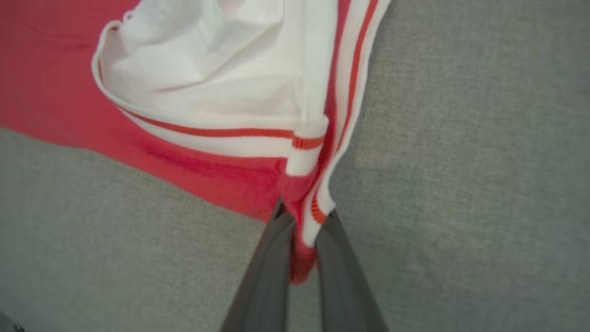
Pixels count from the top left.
Q: Is distance camera to point (465, 269) smaller than 6.9 centimetres? Write 1 for yes and 0 for no.
A: 0
Q: Is distance camera to point (39, 99) smaller than 9.3 centimetres? Write 1 for yes and 0 for no.
A: 0
Q: Is distance camera to point (55, 26) smaller than 9.9 centimetres? Write 1 for yes and 0 for no.
A: 0
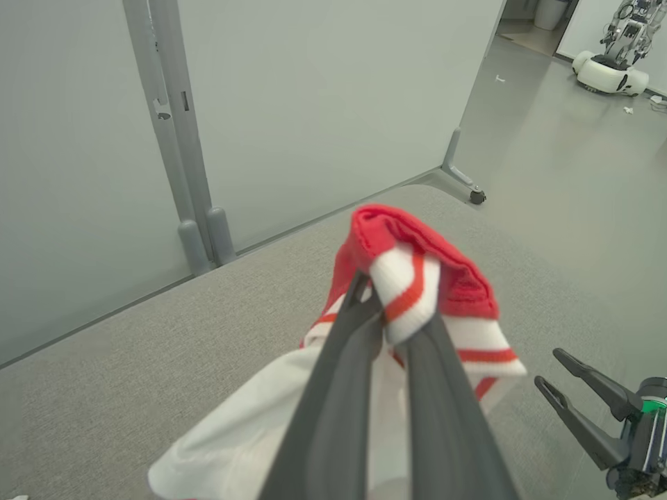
Q: Is distance camera to point (71, 272) smaller than 40 centimetres? Write 1 for yes and 0 for no.
A: 0
Q: Is distance camera to point (662, 332) smaller than 40 centimetres? Write 1 for yes and 0 for no.
A: 0
Q: Is distance camera to point (656, 324) smaller than 61 centimetres? Write 1 for yes and 0 for no.
A: 0
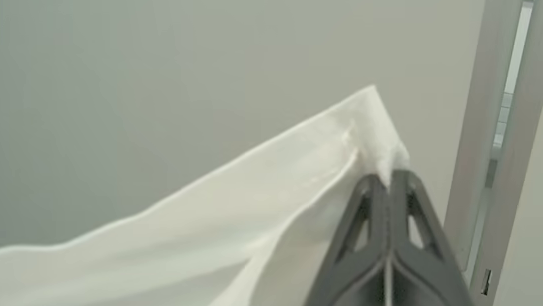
Q: Is distance camera to point (91, 100) smaller than 150 centimetres? Write 1 for yes and 0 for no.
A: 1
Q: Is distance camera to point (288, 83) smaller than 140 centimetres? Write 1 for yes and 0 for no.
A: 1
Q: Is distance camera to point (511, 132) smaller than 80 centimetres? Write 1 for yes and 0 for no.
A: 1
